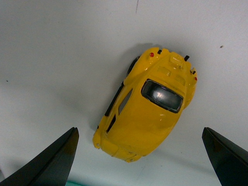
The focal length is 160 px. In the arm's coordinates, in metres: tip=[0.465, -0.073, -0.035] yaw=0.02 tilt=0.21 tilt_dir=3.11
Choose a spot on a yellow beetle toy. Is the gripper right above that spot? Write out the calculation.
Yellow beetle toy: pixel (149, 110)
Going straight down, the gripper lands at: (137, 127)
Error right in the image: about 0.006 m
Error up in the image: about 0.015 m
Image right, in the arm's axes = (cos(yaw), sin(yaw)) = (cos(0.02), sin(0.02)) = (1.000, 0.020)
Image up, in the arm's axes = (-sin(yaw), cos(yaw)) = (-0.020, 1.000)
Move = error right * image right + error up * image up = 0.006 * (1.000, 0.020) + 0.015 * (-0.020, 1.000) = (0.006, 0.015) m
Target = tip + move = (0.465, -0.073) + (0.006, 0.015) = (0.471, -0.058) m
Length of the move = sqrt(0.006^2 + 0.015^2) = 0.016 m
Lined up (within 0.02 m)? 0.016 < 0.02, so yes
